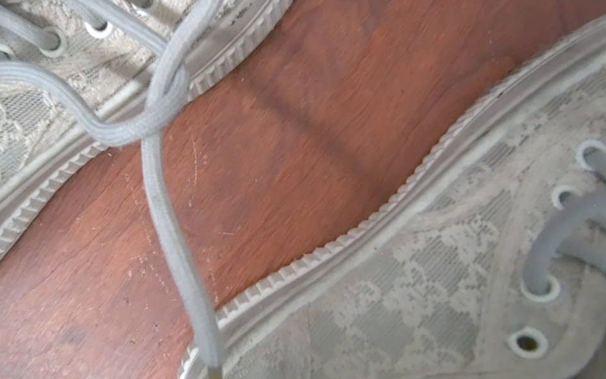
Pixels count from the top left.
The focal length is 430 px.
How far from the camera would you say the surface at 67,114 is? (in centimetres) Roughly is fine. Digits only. 12
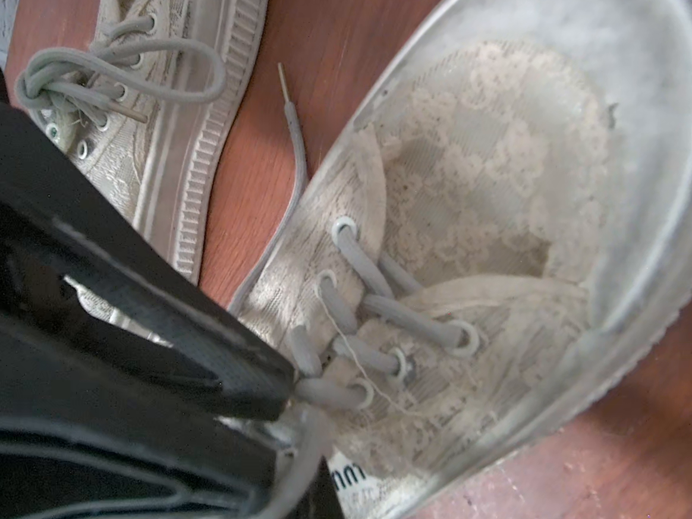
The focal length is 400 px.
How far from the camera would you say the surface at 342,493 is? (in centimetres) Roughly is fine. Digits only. 11
